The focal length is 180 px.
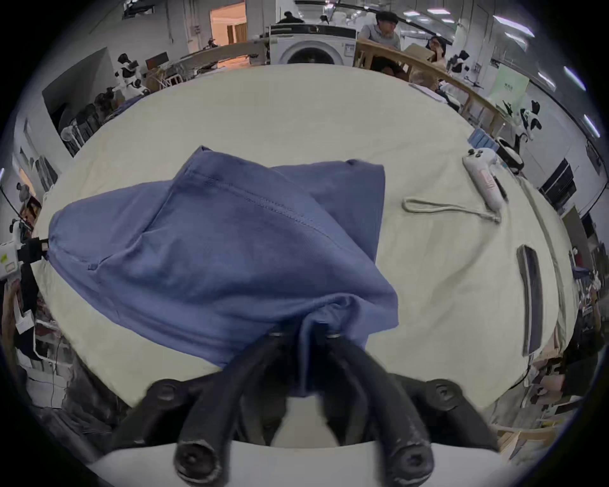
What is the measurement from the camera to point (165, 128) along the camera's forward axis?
9.26 inches

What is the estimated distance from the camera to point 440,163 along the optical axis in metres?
0.20

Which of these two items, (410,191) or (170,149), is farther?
(170,149)

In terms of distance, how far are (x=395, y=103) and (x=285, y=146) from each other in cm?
34.8

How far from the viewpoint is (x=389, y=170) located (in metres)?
0.18

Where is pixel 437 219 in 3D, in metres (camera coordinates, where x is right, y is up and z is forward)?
(0.137, 0.025, 0.152)

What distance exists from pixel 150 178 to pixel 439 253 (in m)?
0.34

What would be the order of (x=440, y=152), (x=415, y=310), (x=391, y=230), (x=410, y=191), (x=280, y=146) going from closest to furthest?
(x=415, y=310), (x=391, y=230), (x=410, y=191), (x=280, y=146), (x=440, y=152)

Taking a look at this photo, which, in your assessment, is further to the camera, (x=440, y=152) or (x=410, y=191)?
(x=440, y=152)

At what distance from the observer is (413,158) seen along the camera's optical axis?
0.20 m

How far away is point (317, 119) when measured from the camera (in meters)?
0.23

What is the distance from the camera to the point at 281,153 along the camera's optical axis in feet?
0.60

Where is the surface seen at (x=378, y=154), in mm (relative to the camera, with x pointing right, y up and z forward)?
(90, 108, 190)

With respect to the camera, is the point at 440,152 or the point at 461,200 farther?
the point at 440,152

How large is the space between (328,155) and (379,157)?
64mm

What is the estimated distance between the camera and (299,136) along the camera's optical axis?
0.20 metres

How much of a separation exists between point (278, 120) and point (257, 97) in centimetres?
14.2

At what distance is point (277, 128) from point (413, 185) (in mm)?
185

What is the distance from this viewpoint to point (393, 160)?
18.8cm

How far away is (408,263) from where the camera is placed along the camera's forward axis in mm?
132

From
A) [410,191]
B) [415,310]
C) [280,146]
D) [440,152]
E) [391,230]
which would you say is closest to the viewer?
[415,310]

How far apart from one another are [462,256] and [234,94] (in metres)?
0.50

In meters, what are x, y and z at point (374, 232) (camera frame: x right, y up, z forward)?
(0.058, 0.009, 0.143)
